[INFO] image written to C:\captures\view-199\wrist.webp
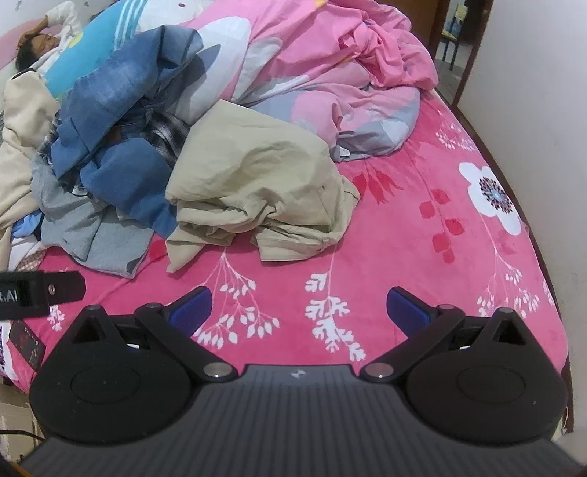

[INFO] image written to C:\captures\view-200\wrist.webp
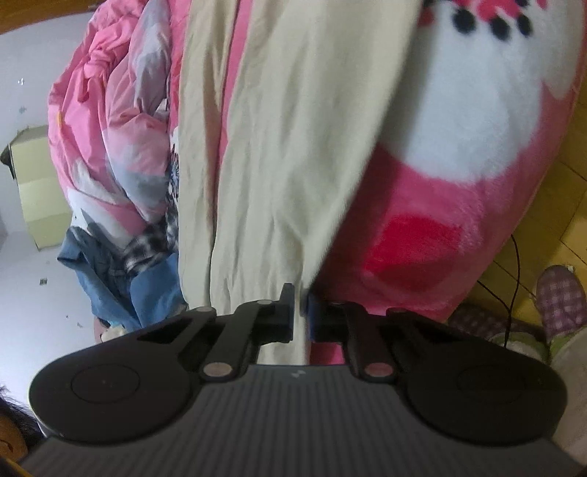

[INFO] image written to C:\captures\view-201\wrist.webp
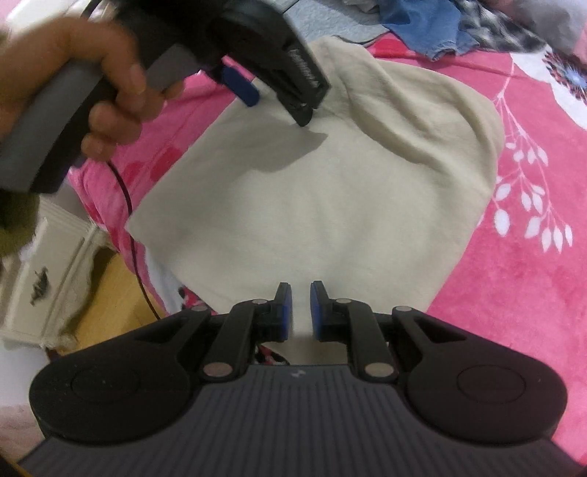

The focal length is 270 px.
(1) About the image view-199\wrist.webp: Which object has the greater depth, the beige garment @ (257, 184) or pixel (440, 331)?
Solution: beige garment @ (257, 184)
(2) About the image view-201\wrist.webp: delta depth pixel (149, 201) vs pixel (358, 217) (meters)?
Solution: 0.045
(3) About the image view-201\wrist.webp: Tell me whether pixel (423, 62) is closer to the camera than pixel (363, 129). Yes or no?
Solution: No
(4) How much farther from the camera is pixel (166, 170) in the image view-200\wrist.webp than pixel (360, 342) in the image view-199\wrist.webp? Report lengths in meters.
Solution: 0.142
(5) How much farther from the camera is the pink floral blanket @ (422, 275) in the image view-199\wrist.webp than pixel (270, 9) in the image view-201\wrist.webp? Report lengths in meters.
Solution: 0.403
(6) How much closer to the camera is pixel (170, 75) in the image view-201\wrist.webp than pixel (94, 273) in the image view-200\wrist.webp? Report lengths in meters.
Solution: 0.463
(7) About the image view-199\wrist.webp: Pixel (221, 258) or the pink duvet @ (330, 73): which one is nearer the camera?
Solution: pixel (221, 258)
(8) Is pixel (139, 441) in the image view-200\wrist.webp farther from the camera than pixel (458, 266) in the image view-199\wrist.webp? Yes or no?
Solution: No
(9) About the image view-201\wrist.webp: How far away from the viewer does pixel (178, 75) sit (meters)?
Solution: 0.120
